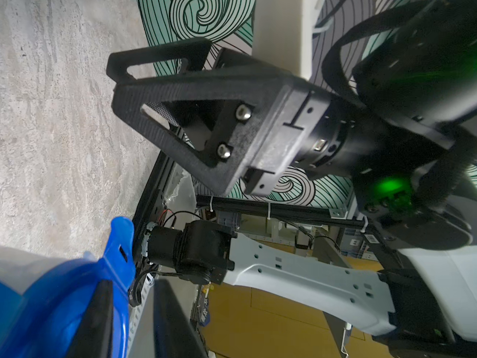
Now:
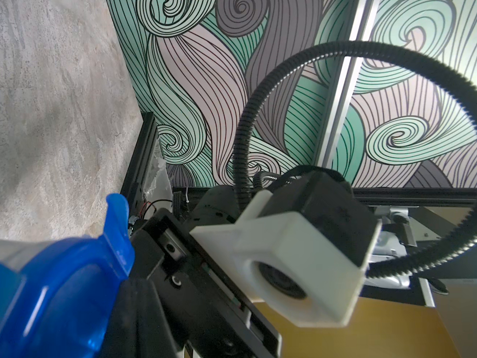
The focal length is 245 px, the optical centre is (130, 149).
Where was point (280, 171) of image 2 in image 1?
[314, 190]
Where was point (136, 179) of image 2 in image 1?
[158, 186]
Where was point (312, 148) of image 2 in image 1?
hidden
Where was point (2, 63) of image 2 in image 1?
[35, 77]
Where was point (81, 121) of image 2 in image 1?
[105, 129]
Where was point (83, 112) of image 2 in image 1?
[108, 120]
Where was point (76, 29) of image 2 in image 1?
[106, 41]
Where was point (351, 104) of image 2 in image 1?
hidden
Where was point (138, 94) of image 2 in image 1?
hidden
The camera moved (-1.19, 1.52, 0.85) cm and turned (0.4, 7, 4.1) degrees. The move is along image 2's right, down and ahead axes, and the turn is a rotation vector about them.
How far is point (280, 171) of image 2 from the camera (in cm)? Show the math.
Match in image 1: (314, 190)
Lens distortion: small
Without the rotation = (314, 190) rotated by (-0.4, -7, -4.1) degrees = (273, 177)
Disparity in x = 273 - 280 = -7 px, too small to triangulate
Estimated depth ≈ 67.6 cm
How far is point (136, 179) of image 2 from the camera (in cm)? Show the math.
Match in image 1: (158, 186)
Lens distortion: small
Without the rotation = (158, 186) rotated by (-0.4, -7, -4.1) degrees = (131, 186)
Disparity in y = 186 - 179 = 7 px, too small to triangulate
Estimated depth ≈ 50.2 cm
